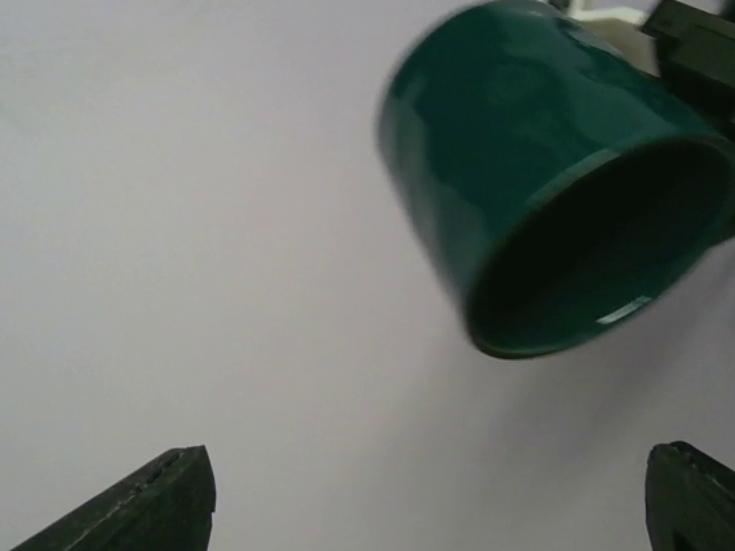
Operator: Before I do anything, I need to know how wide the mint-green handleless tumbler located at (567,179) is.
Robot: 7.9 cm.
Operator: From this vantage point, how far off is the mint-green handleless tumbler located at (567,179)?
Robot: 13.1 cm.
